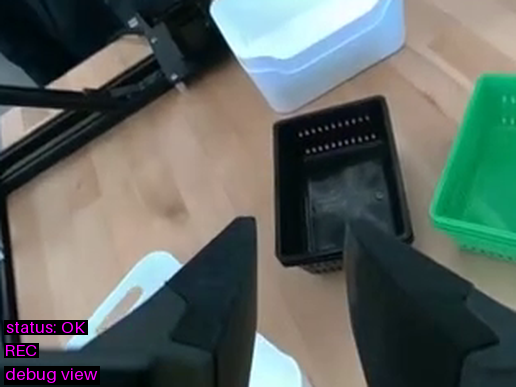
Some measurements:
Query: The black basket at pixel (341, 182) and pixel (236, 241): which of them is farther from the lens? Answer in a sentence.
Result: The black basket at pixel (341, 182) is the more distant one.
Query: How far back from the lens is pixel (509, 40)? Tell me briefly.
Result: Approximately 0.562 m.
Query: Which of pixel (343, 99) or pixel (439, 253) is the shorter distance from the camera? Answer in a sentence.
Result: The nearer one is pixel (439, 253).
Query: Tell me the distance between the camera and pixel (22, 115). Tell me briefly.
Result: Approximately 0.854 m.
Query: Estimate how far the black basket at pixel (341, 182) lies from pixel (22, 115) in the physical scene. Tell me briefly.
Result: Roughly 0.583 m in a straight line.
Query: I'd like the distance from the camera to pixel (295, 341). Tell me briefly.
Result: Estimated at 0.478 m.
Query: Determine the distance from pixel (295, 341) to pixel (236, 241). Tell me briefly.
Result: Estimated: 0.404 m.
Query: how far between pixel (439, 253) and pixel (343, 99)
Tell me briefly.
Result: Roughly 0.222 m in a straight line.
